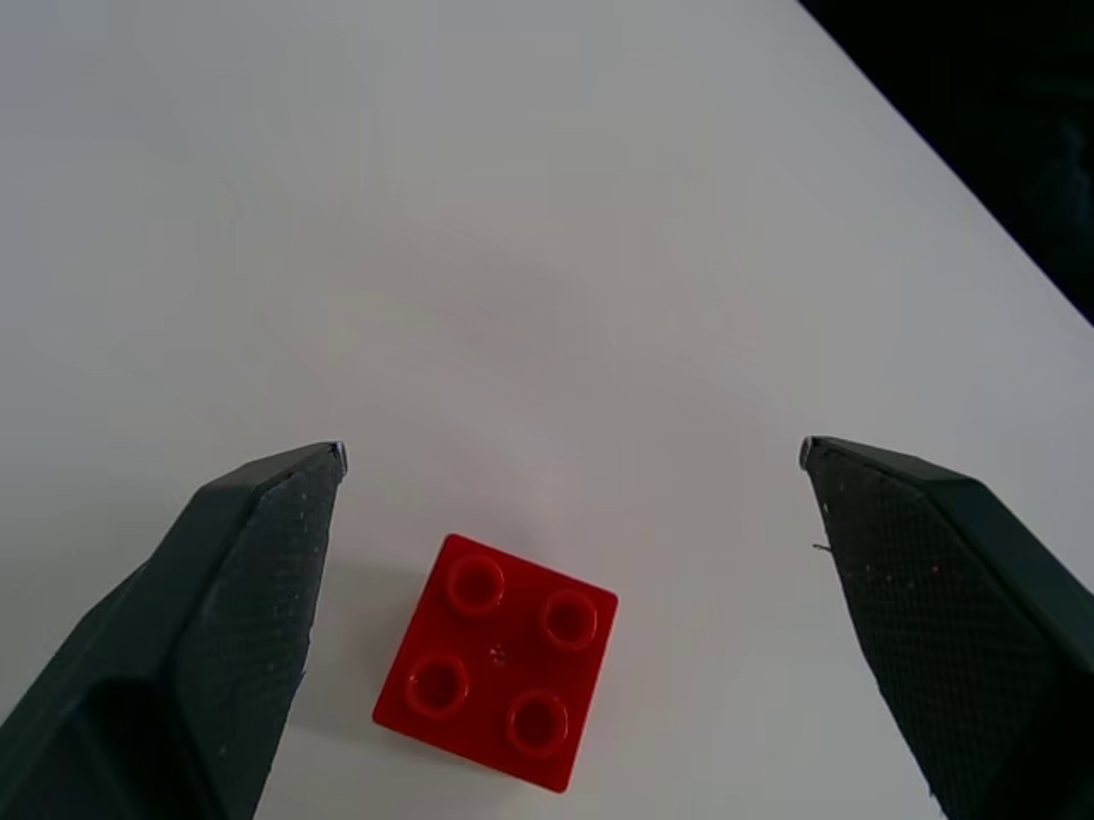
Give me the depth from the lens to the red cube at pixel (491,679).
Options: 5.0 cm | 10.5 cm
10.5 cm

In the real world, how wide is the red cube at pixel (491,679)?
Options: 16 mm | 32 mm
32 mm

